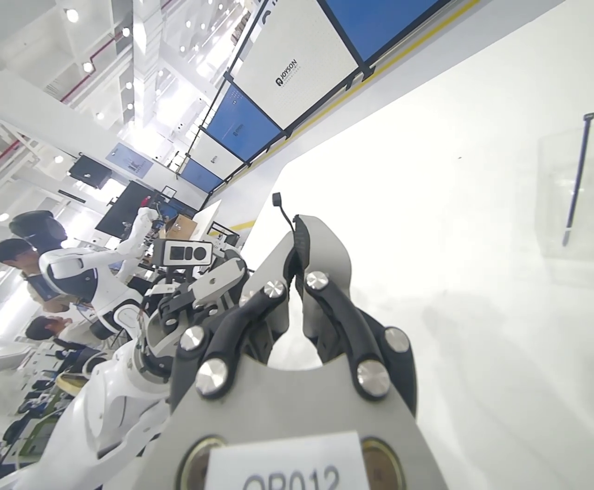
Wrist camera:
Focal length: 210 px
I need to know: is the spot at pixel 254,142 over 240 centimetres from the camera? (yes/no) Yes.
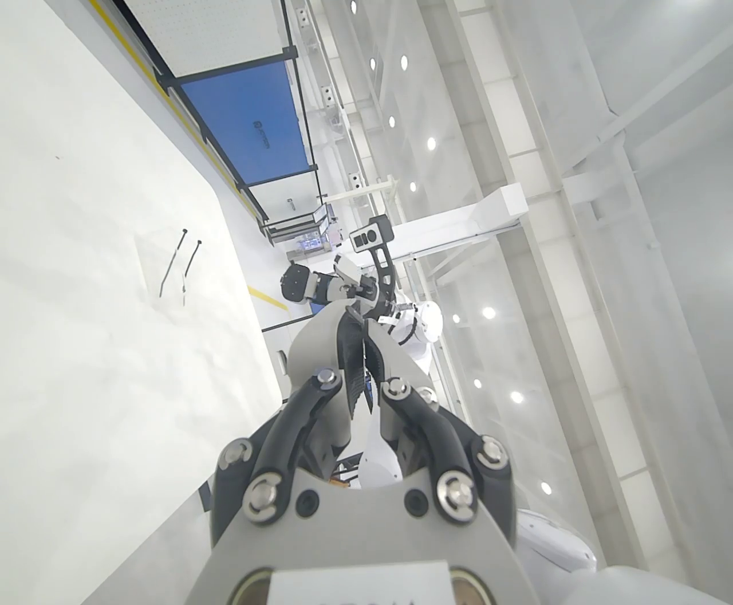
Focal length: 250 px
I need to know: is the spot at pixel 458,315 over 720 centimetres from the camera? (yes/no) No.
